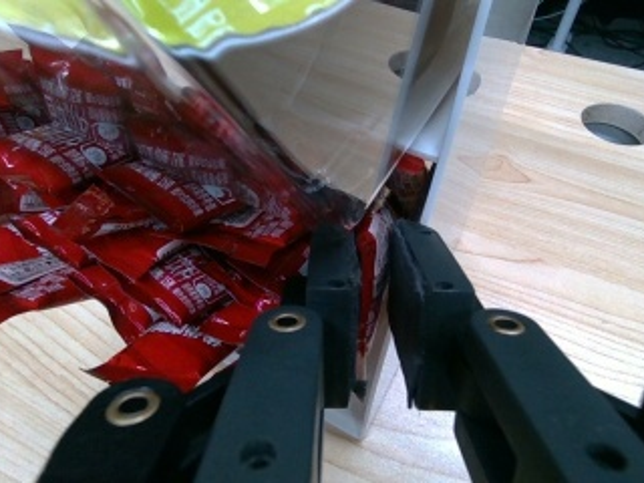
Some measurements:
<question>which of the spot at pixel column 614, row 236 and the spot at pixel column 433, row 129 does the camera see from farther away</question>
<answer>the spot at pixel column 614, row 236</answer>
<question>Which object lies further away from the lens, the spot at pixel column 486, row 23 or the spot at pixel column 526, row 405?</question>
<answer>the spot at pixel column 486, row 23</answer>
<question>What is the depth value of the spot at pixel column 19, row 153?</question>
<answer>9.7 centimeters</answer>
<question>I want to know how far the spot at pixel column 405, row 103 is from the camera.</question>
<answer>9.2 centimeters</answer>
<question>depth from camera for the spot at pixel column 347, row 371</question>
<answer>7.6 centimeters</answer>
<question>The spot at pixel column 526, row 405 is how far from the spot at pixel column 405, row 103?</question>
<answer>6.3 centimeters</answer>
